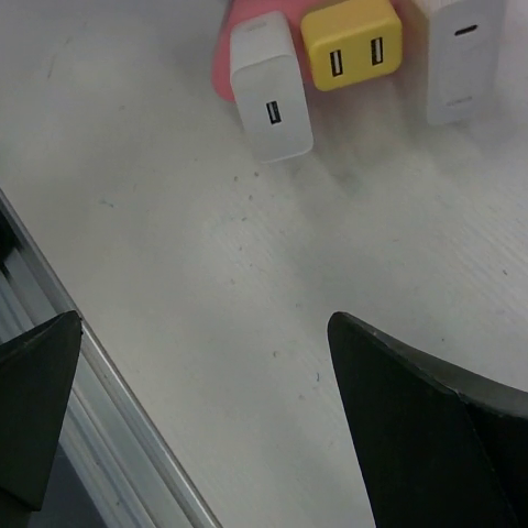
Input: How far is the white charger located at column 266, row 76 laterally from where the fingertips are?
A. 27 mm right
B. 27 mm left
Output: A
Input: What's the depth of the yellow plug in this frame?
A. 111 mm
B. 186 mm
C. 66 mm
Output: B
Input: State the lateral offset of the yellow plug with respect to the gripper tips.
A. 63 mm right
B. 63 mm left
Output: A
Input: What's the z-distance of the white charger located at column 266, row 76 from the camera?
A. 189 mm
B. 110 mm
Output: A
